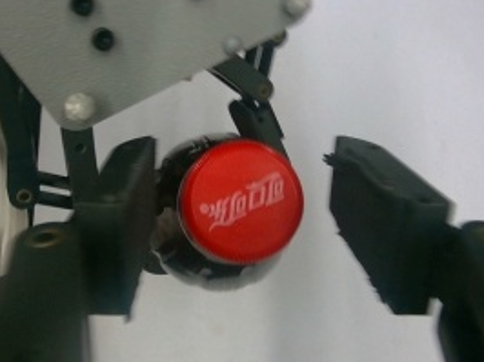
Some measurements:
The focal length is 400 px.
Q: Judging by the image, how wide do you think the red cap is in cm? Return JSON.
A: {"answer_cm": 3.3}
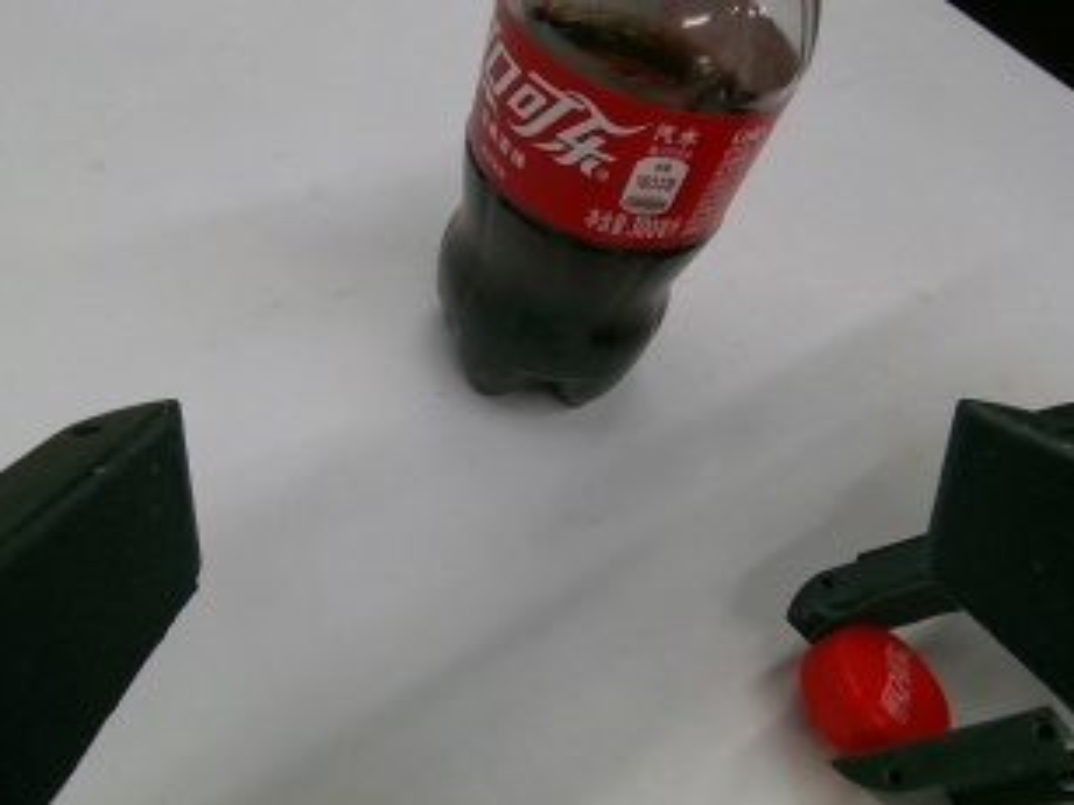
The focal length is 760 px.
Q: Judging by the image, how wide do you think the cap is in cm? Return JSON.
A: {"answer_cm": 2.8}
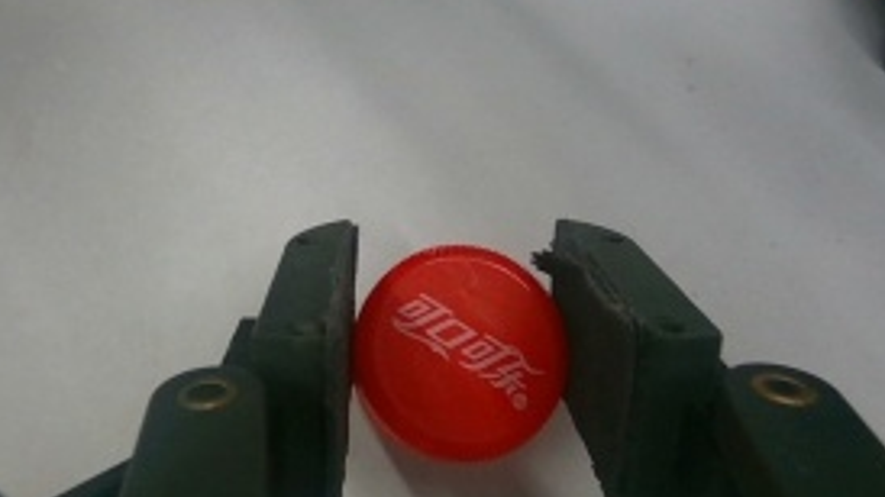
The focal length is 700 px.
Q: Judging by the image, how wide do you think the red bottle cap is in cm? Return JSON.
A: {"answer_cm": 2.5}
